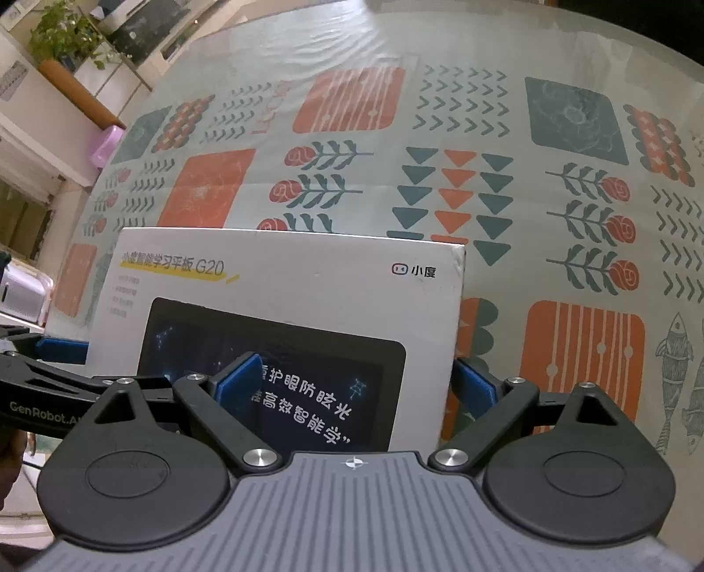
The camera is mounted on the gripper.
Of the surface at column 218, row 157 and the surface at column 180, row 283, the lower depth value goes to the surface at column 180, row 283.
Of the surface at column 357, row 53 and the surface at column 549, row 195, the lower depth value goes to the surface at column 549, row 195.
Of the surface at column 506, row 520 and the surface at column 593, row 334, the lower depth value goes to the surface at column 506, row 520.
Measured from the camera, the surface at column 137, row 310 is 181 mm away.
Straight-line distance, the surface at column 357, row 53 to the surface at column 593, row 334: 374 mm.
